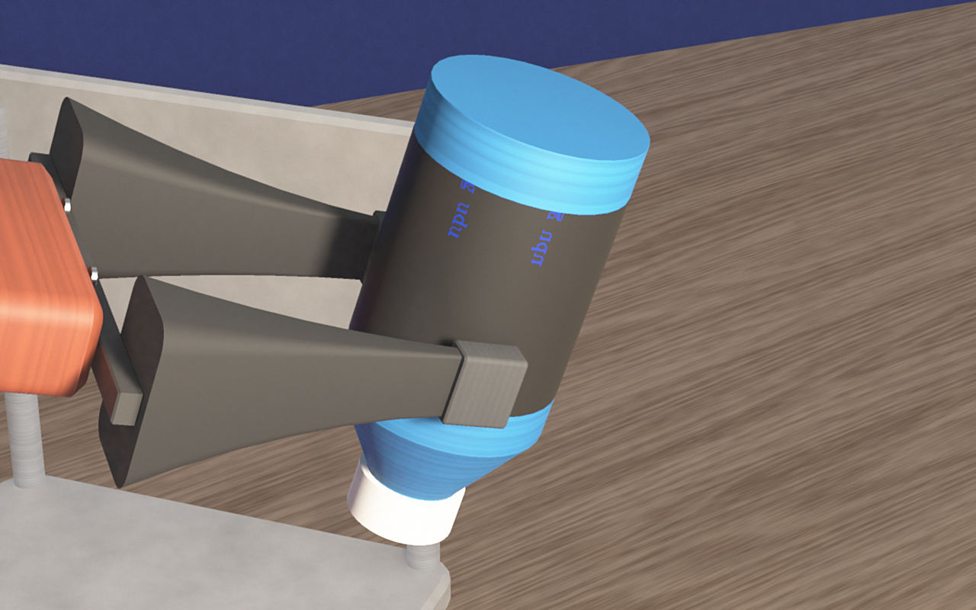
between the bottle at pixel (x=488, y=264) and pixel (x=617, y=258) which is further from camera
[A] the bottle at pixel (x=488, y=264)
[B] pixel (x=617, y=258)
[B] pixel (x=617, y=258)
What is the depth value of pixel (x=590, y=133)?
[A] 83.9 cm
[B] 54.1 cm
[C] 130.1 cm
[B] 54.1 cm
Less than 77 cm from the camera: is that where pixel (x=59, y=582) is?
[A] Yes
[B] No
[B] No
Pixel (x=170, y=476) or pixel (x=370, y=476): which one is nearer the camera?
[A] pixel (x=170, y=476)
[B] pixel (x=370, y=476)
[B] pixel (x=370, y=476)
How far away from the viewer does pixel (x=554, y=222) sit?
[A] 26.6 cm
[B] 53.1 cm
[B] 53.1 cm
